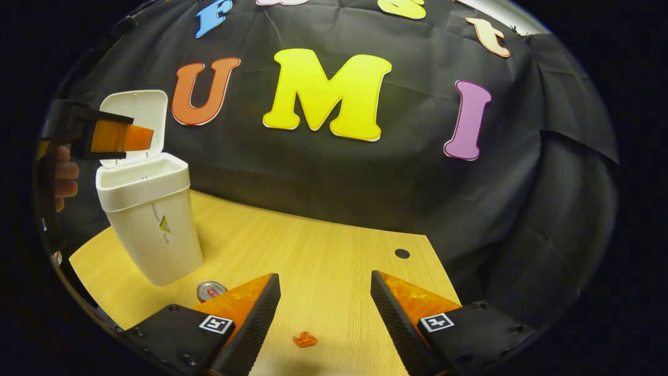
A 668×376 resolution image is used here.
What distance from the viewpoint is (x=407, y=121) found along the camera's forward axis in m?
0.536

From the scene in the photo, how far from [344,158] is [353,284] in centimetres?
41.7

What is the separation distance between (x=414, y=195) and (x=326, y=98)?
45.9 centimetres

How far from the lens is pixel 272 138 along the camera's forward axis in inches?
23.44

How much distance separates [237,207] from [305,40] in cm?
75.3

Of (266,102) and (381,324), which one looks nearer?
(381,324)

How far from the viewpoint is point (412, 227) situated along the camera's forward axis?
69.7 cm

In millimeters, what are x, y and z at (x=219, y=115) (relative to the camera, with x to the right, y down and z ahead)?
(-411, -300, 575)

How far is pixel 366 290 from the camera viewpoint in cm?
43.5

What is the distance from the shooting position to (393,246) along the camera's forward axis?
2.114ft

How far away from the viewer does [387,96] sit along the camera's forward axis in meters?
0.515

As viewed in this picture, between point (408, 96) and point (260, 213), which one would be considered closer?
point (408, 96)

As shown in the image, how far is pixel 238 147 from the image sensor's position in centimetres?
61.8

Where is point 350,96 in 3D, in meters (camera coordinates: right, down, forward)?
(0.051, -0.310, 0.525)

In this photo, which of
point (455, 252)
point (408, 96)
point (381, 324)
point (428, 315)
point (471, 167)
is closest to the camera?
point (428, 315)

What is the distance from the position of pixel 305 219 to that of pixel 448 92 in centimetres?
72.8

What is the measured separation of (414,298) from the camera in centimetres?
9.5

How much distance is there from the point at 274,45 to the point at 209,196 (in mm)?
747

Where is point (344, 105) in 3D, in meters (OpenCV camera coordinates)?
(0.034, -0.276, 0.536)

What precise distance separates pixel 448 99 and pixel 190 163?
1.016m

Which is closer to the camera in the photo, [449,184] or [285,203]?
[449,184]

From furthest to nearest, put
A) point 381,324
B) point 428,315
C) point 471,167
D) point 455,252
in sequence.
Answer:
point 455,252, point 471,167, point 381,324, point 428,315

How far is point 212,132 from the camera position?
0.601m
